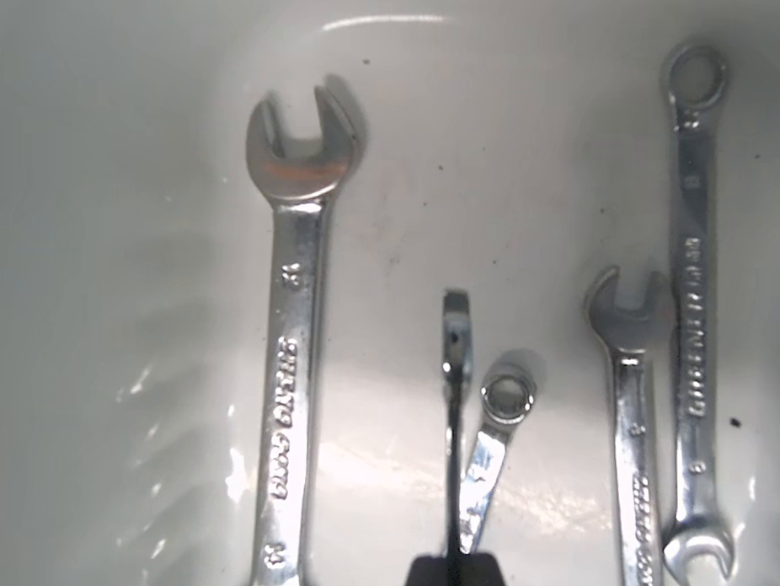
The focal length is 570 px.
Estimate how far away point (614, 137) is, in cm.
13.2
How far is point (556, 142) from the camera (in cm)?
13.3
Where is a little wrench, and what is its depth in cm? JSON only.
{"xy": [698, 74], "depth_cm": 12.8}
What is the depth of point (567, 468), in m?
0.144
